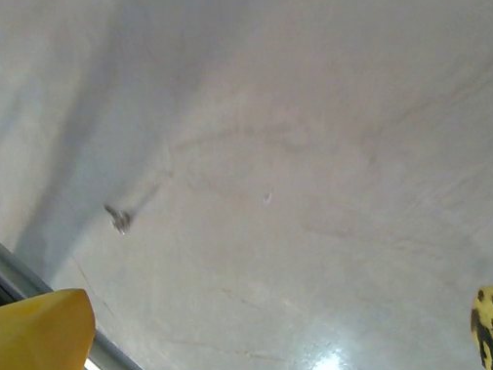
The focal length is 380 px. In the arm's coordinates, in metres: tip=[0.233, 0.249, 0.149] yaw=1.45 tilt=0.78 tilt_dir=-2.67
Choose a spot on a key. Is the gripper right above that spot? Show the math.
Key: at (118, 217)
Going straight down, the gripper lands at: (398, 261)
Error right in the image ~ -0.229 m
Error up in the image ~ 0.028 m
Image right, in the arm's axes = (cos(yaw), sin(yaw)) = (cos(1.45), sin(1.45)) = (0.121, 0.993)
Image up, in the arm's axes = (-sin(yaw), cos(yaw)) = (-0.993, 0.121)
Move = error right * image right + error up * image up = -0.229 * (0.121, 0.993) + 0.028 * (-0.993, 0.121) = (-0.056, -0.224) m
New position = tip + move = (0.233, 0.249) + (-0.056, -0.224) = (0.177, 0.025) m
Length of the move = sqrt((-0.056)**2 + (-0.224)**2) = 0.231 m
Lined up (within 0.02 m)? 0.231 >= 0.02, so no
